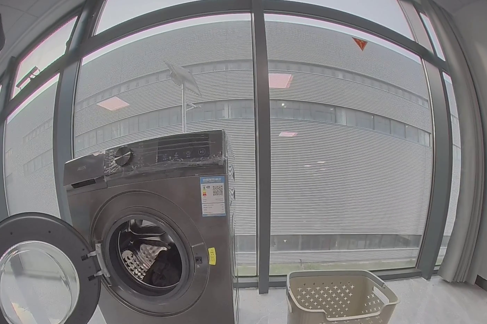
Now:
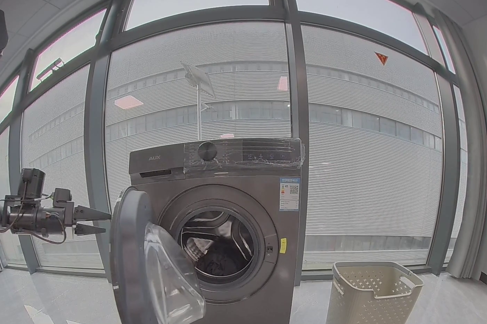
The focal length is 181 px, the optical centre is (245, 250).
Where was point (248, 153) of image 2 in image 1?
[163, 154]
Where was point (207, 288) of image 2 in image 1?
[145, 299]
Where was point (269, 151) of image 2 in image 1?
[187, 149]
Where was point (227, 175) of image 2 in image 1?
[144, 180]
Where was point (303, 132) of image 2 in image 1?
[264, 125]
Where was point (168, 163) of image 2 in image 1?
[93, 172]
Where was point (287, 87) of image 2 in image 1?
[250, 78]
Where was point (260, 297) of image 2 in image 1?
[198, 311]
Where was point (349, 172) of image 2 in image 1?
[322, 168]
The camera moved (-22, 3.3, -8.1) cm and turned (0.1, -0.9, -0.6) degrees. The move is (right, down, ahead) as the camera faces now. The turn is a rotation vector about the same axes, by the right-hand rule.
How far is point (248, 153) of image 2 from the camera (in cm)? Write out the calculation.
Same point in image 1: (163, 154)
Lens distortion: too large to triangulate
Estimated depth ≈ 51.5 cm
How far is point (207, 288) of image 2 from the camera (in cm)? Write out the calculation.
Same point in image 1: (145, 299)
Lens distortion: too large to triangulate
Estimated depth ≈ 69.5 cm
